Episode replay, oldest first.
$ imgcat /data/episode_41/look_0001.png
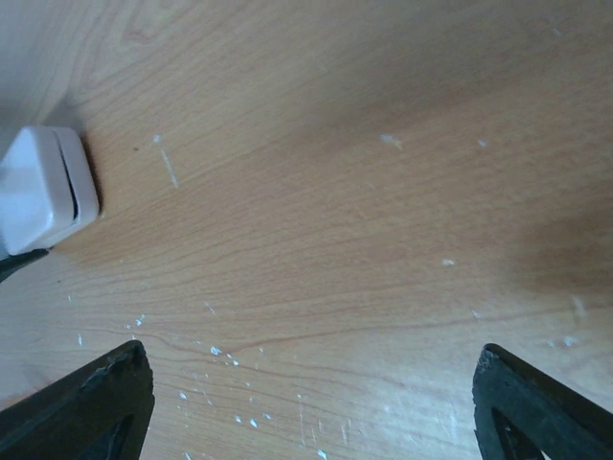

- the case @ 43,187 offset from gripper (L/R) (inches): 6.8 left
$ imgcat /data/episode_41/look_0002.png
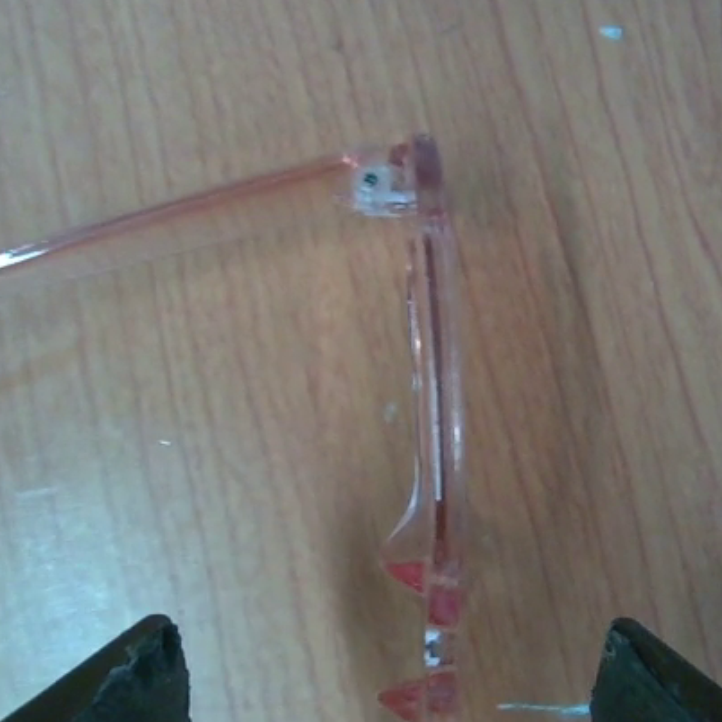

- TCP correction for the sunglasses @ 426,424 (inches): 0.3 right, 0.3 up
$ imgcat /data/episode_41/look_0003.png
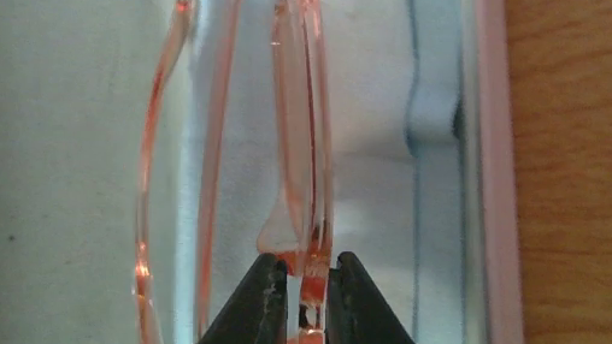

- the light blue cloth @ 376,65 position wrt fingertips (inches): 0.6 right, 1.3 up, 1.0 forward
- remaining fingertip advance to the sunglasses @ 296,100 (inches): 1.2
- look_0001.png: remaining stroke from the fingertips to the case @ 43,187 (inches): 6.0
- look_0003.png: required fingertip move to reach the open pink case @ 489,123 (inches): 1.3 right, 1.2 up, 0.2 forward
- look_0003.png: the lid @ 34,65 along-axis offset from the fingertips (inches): 0.9
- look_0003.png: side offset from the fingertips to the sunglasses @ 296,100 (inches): 0.1 left
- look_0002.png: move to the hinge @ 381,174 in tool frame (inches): 0.1 left, 1.9 up, 2.8 forward
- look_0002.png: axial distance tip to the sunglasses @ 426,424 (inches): 1.8
